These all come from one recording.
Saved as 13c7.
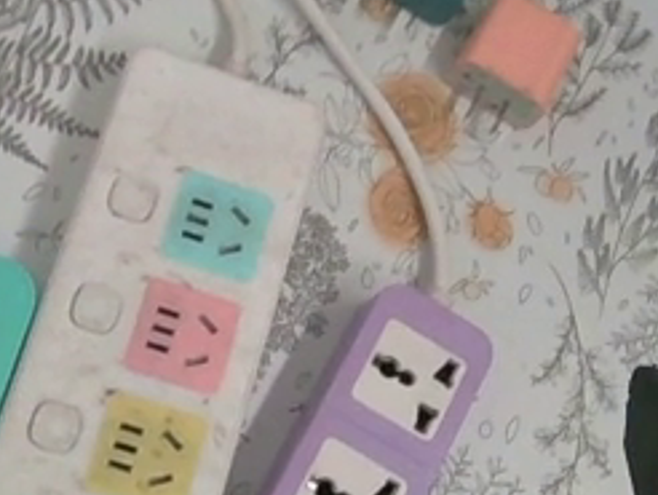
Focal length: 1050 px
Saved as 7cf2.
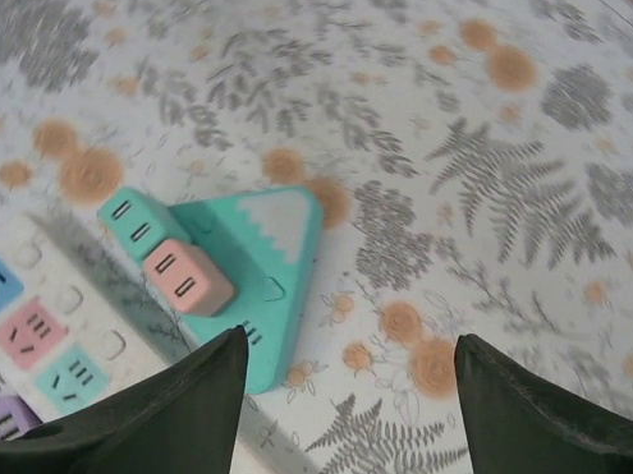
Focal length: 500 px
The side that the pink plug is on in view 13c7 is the right.
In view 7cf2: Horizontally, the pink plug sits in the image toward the left.
